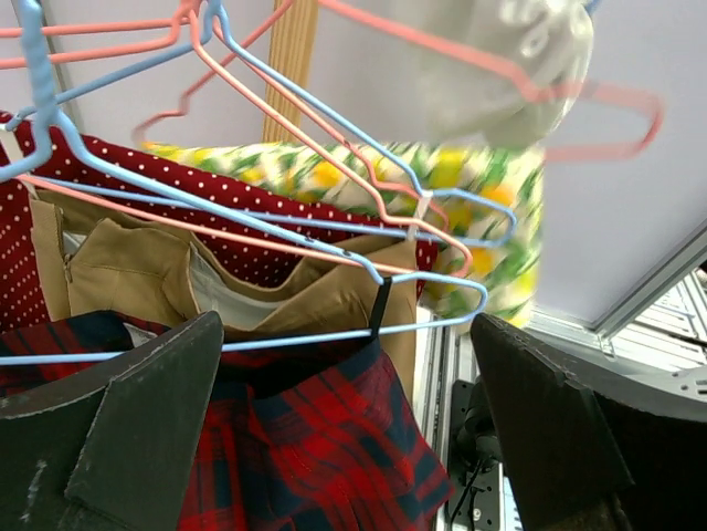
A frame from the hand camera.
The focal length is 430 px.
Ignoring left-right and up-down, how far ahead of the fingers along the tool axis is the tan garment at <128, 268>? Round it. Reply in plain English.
Around 0.12m to go.
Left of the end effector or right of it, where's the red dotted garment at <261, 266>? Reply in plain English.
Left, judging by the image.
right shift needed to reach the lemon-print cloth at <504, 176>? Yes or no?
yes
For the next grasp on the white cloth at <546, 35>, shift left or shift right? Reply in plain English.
From what I can see, right.
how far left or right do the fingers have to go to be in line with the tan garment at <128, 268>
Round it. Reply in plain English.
I'd say 0.17m to the left.
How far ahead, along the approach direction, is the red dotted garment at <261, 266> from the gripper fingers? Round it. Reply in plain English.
The red dotted garment at <261, 266> is 0.13m ahead.
